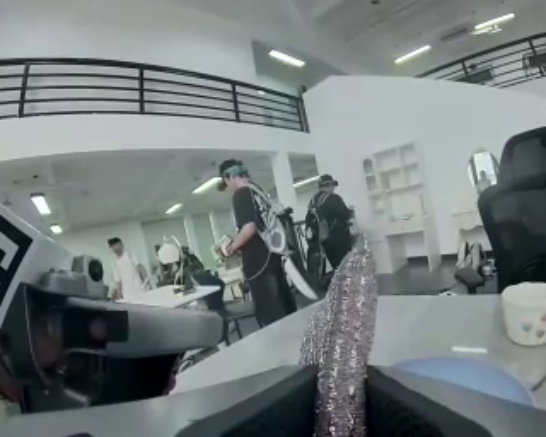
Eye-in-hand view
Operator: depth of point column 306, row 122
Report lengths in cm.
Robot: 494.7 centimetres
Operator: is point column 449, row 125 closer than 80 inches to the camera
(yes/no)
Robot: No
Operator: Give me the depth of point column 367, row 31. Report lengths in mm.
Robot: 4815 millimetres
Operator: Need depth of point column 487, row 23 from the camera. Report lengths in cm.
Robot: 308.8 centimetres
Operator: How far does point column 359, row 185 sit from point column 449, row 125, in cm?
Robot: 169.8 centimetres
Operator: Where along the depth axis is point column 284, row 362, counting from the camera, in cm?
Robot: 53.4 centimetres
